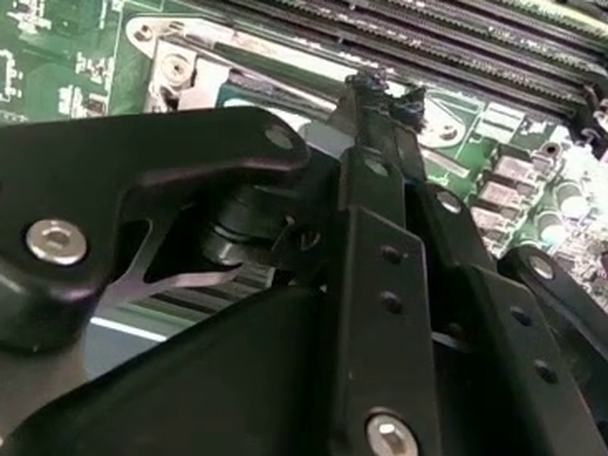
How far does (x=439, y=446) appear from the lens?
0.066 meters

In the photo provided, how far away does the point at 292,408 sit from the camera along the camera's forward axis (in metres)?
0.072

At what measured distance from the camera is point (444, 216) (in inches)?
4.61

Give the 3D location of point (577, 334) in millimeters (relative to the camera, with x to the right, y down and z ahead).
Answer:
(44, 17, 106)

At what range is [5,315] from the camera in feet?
0.229

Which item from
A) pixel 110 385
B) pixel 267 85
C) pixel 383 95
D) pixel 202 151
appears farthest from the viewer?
pixel 267 85

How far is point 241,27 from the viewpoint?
18.1cm

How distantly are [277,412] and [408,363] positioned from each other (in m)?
0.015

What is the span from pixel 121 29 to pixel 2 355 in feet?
0.442

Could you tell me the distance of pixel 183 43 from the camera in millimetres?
181

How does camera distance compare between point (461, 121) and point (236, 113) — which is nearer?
point (236, 113)

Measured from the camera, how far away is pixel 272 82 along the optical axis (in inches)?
7.32

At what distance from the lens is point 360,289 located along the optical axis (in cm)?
8.2

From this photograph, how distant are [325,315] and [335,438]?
0.069 feet

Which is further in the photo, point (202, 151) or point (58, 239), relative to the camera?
point (202, 151)

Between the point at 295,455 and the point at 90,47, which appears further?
the point at 90,47

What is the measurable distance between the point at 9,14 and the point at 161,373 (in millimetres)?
156

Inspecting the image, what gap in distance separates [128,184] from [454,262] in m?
0.051

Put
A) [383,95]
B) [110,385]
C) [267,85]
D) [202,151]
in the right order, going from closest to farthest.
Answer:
1. [110,385]
2. [202,151]
3. [383,95]
4. [267,85]

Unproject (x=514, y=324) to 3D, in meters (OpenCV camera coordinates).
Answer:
(0.028, 0.013, 0.089)

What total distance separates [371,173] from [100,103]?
116 mm

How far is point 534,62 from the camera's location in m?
0.173

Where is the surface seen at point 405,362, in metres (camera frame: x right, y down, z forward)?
(0.011, 0.015, 0.074)
